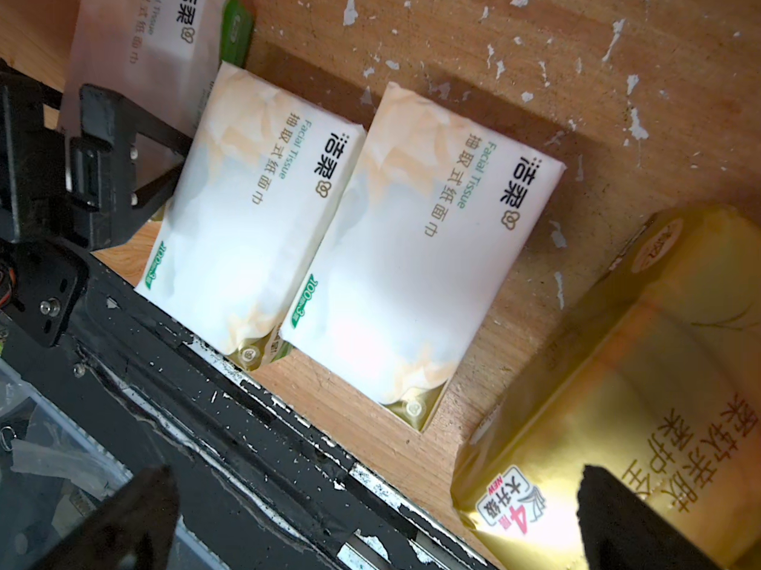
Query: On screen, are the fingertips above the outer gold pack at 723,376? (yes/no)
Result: no
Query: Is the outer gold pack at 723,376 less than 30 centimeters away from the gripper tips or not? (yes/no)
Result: yes
